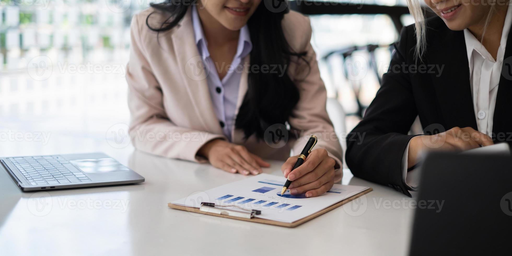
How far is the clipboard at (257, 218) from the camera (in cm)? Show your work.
Edge pixels: (167, 205), (371, 191)
Physical size ≈ 39.2 cm
Size in pixels = sqrt((371 - 167)^2 + (205 - 191)^2) = 204 px
Focal length ≈ 450 px
Depth = focal length * physical size / size in pixels = 450 * 39.2 / 204 = 86.5 cm
